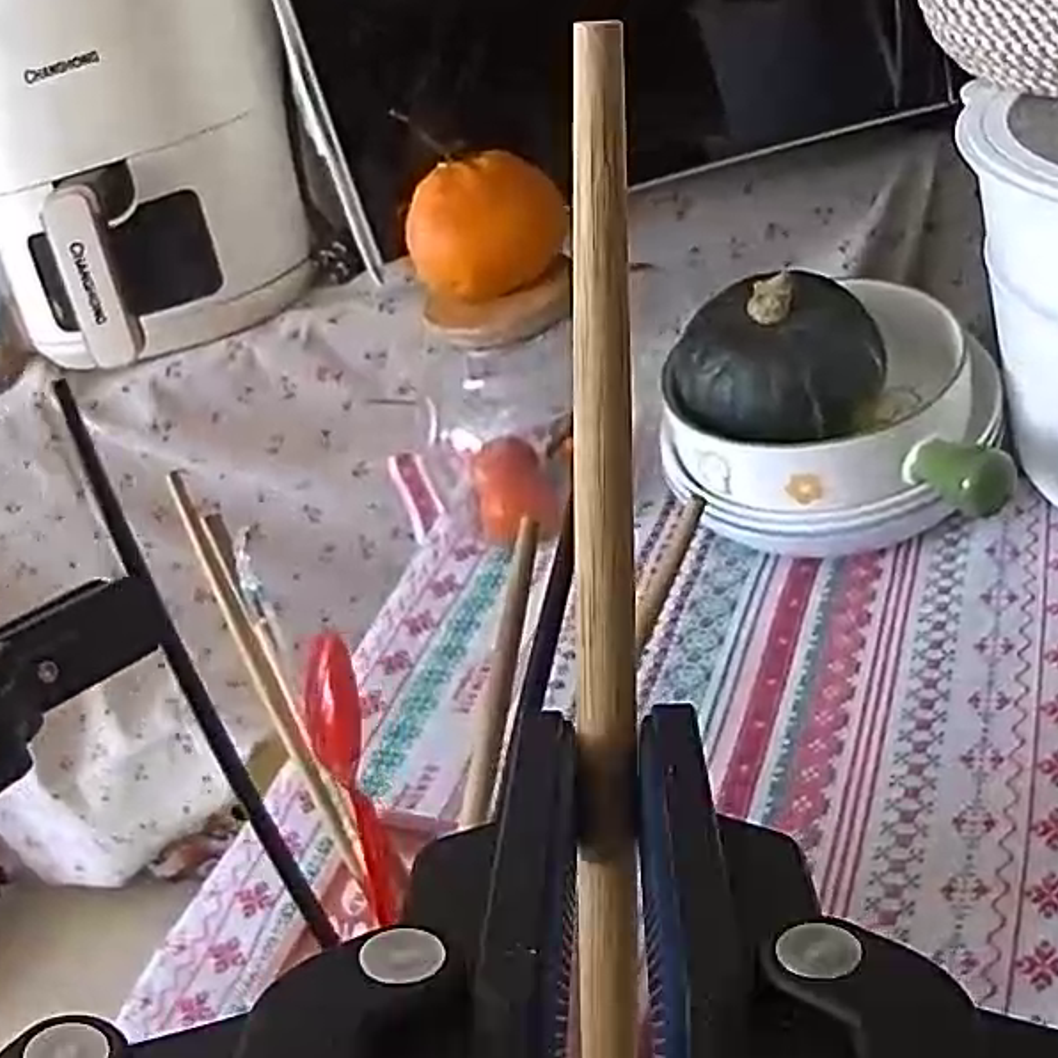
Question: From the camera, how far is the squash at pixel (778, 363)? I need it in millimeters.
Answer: 482 mm

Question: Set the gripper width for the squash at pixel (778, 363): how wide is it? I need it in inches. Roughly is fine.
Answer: 4 in

